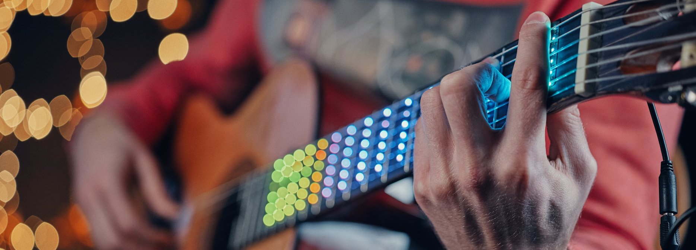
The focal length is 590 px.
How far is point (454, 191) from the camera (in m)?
0.32
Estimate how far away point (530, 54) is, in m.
0.27
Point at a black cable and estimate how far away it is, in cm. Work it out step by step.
Pixel: (659, 132)
Edge pixels: (650, 102), (667, 160)
Span in pixels = √((667 - 650)² + (160 - 102)²) = 60 px
True span ≈ 3.1 cm
Depth = focal length · true span / span in pixels = 590 · 3.1 / 60 = 30.5 cm
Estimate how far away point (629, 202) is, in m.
0.37
